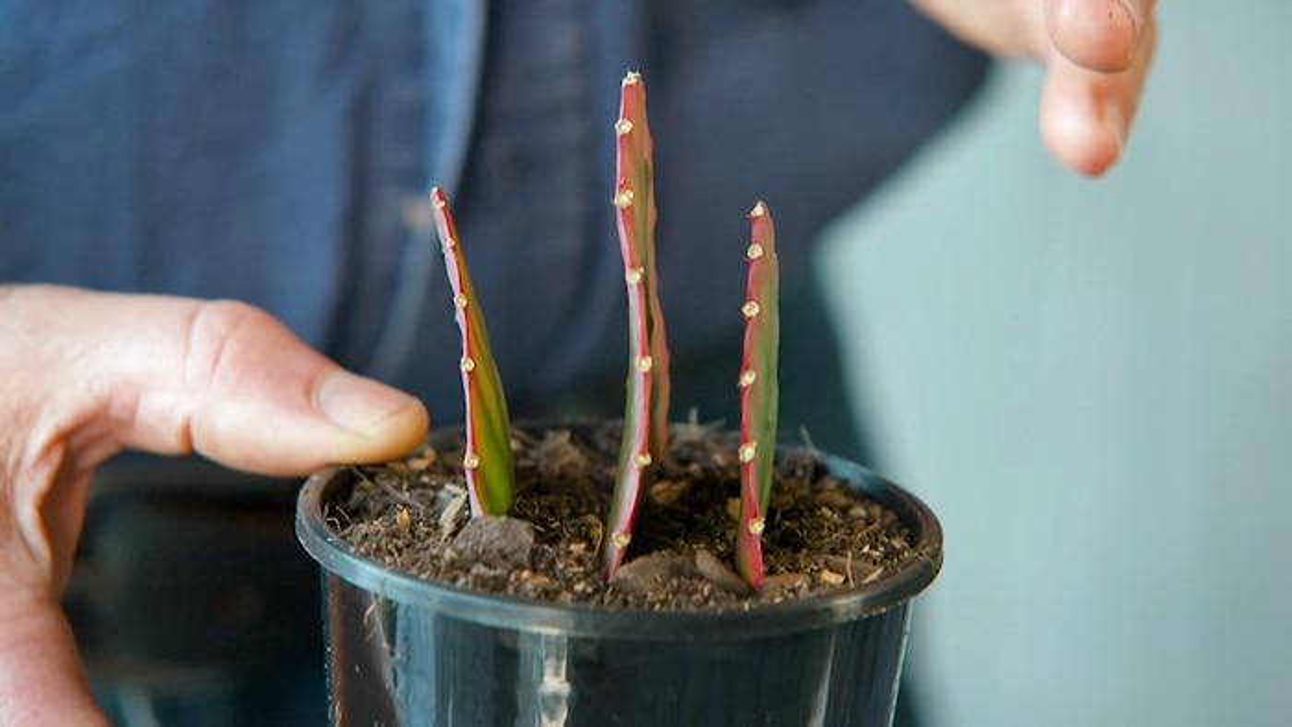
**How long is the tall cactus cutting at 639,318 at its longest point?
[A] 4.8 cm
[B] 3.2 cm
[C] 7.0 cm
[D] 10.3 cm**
[D]

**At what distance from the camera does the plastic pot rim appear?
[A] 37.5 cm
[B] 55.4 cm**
[A]

